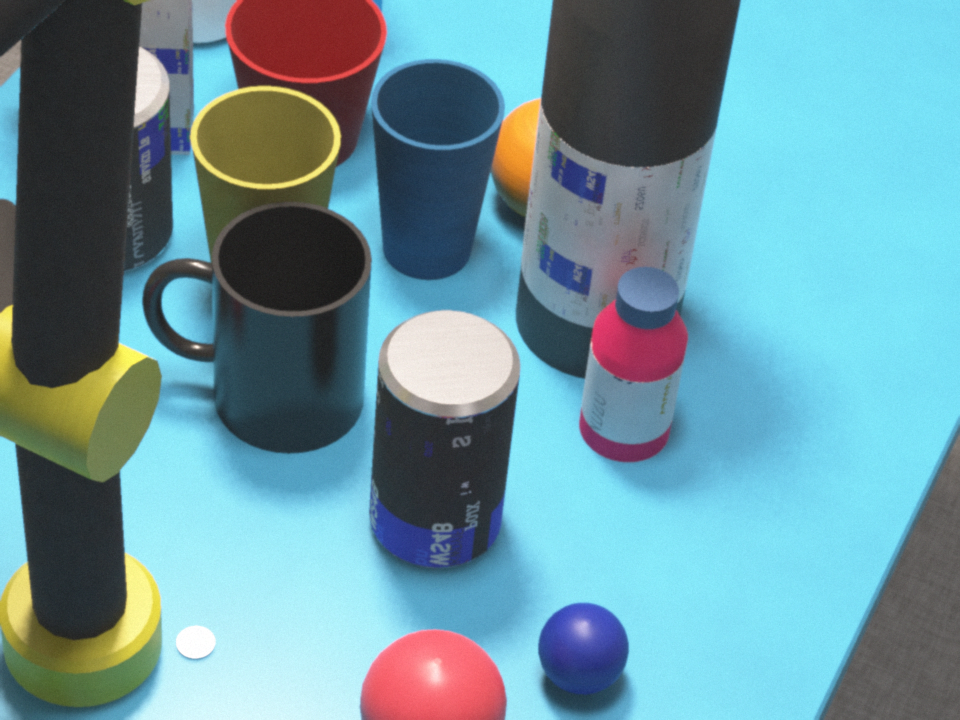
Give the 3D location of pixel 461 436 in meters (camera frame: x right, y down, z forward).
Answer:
(-0.008, 0.035, 1.141)

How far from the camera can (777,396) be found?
1.311m

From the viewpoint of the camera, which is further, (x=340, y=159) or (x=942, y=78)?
(x=942, y=78)

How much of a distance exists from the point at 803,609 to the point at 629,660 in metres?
0.094

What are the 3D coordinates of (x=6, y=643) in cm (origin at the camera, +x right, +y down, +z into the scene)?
(-21.7, 13.0, 114.0)

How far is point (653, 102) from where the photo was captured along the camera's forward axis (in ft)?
3.818

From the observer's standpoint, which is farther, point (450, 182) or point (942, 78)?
point (942, 78)

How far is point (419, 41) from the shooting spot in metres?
1.480

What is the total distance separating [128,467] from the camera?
49.13 inches

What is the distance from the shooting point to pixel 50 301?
38.63 inches

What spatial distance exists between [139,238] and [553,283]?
22.5cm

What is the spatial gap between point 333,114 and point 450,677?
1.261 feet

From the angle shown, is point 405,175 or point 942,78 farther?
point 942,78

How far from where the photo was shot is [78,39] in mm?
903

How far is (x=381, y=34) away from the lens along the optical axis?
1360mm

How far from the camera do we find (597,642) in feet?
3.763

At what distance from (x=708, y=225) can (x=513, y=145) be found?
126 mm

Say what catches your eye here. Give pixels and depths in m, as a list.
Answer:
- coin (195, 643): 1.177 m
- cup (433, 177): 1.281 m
